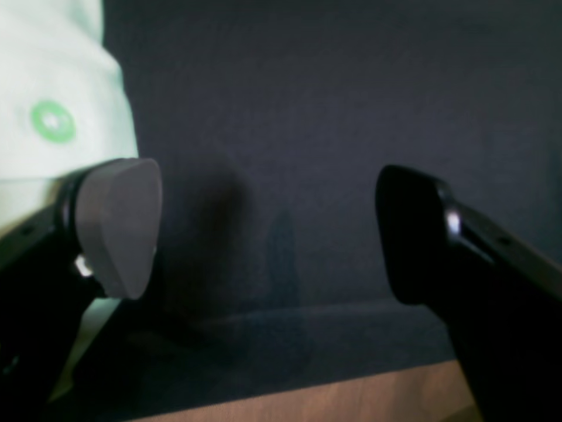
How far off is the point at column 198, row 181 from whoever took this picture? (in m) 0.167 m
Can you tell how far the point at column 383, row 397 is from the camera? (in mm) 235 mm
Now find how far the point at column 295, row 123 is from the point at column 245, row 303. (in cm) 10.8 cm
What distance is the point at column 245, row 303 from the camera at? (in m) 0.185 m
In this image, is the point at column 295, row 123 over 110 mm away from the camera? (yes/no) yes
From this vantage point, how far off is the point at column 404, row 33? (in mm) 207 mm
